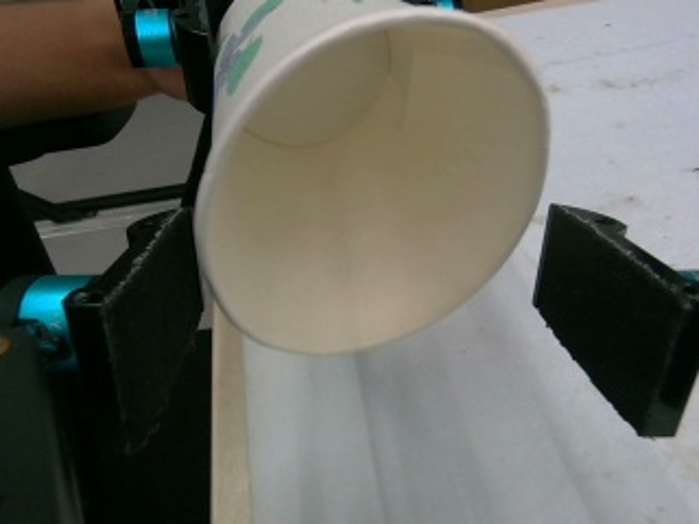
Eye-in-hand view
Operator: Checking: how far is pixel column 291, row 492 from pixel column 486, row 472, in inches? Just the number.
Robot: 2.6
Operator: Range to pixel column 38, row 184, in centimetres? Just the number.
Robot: 150.4
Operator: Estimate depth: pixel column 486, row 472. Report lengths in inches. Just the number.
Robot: 6.3
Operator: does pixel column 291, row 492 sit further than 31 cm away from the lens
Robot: No.
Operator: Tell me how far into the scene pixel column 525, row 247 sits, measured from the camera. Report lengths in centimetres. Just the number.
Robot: 23.8
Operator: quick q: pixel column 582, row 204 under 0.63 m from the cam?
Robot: Yes.
